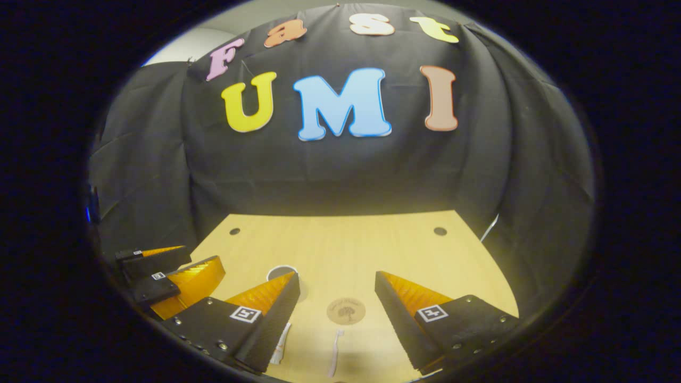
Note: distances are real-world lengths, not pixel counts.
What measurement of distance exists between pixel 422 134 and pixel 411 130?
4.0 centimetres

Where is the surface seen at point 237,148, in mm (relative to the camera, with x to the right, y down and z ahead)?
(-414, -214, 563)

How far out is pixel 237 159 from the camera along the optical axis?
58.6cm

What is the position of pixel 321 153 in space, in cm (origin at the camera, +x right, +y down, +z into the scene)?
(-6.7, -15.8, 55.0)

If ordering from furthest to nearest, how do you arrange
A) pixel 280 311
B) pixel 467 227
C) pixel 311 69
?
pixel 467 227 → pixel 311 69 → pixel 280 311

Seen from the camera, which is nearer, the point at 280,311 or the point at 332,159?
the point at 280,311

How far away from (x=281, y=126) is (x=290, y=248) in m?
0.47

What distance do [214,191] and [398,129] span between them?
86.0 centimetres

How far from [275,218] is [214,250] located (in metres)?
0.32

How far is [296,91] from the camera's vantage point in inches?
17.54

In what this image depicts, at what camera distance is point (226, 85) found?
0.43 meters

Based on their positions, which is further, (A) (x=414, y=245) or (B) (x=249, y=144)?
(B) (x=249, y=144)

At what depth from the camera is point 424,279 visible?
0.37 m

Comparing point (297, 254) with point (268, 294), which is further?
point (297, 254)

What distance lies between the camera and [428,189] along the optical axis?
22.75 inches

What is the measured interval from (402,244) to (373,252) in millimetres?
100

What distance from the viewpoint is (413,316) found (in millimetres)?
65

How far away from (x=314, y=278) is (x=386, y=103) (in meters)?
0.62

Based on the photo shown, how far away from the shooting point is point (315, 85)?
0.43 meters

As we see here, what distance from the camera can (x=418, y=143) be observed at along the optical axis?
19.56 inches

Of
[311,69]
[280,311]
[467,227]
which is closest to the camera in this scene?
[280,311]

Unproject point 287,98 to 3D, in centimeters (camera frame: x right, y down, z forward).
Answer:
(-18.0, -36.6, 46.1)

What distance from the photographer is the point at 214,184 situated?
65.9 cm
